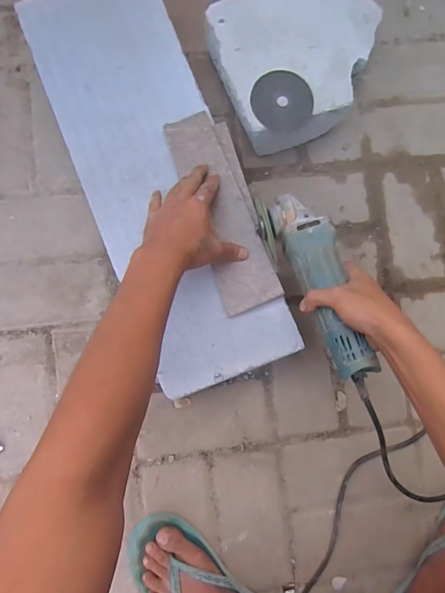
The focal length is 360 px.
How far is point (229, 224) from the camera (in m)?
0.475
